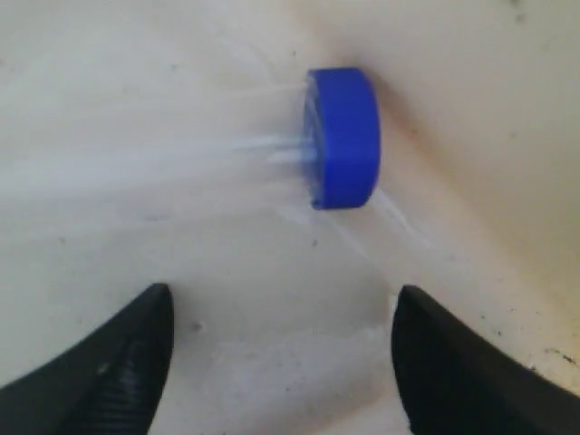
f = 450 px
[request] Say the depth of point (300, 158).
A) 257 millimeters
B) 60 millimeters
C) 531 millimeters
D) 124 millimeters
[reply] D
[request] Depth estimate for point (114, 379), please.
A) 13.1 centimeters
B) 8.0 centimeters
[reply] B
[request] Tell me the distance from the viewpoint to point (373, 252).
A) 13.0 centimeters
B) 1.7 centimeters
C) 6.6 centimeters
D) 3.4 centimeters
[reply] A
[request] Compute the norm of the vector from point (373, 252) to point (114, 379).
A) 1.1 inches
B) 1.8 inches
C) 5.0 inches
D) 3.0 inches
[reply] D
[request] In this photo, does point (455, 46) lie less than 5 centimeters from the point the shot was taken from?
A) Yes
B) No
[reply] B
